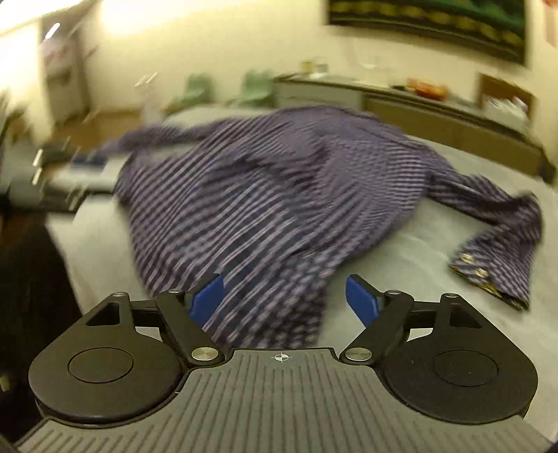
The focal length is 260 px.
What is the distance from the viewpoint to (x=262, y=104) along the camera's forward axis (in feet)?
6.59

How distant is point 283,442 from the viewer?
3.7cm
